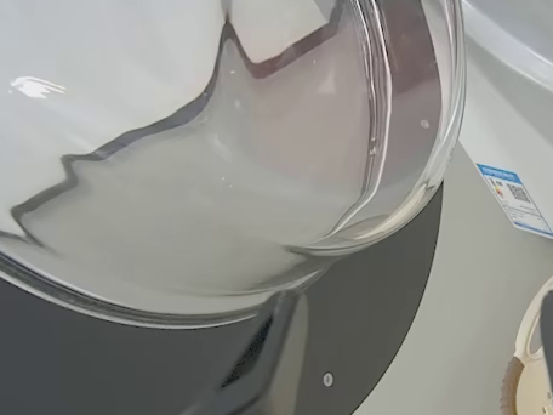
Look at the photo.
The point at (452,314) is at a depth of 71.8 cm.
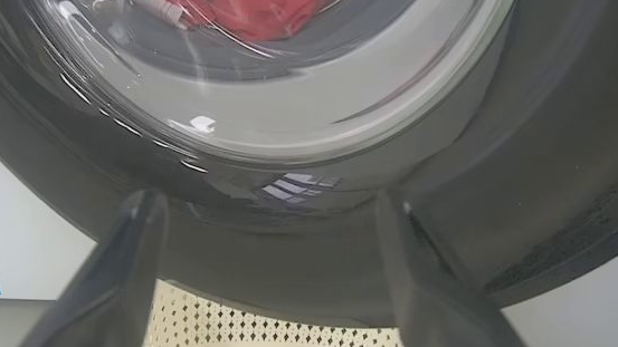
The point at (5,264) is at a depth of 55.3 cm.
